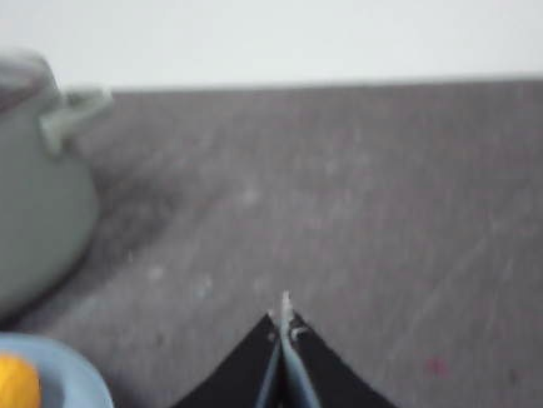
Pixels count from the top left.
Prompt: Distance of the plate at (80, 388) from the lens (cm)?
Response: 28.8 centimetres

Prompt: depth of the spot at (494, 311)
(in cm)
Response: 32.7 centimetres

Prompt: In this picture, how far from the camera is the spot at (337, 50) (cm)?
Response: 74.6 centimetres

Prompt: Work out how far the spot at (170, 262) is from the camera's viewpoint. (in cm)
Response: 41.4 centimetres

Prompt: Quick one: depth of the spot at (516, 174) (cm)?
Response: 47.3 centimetres

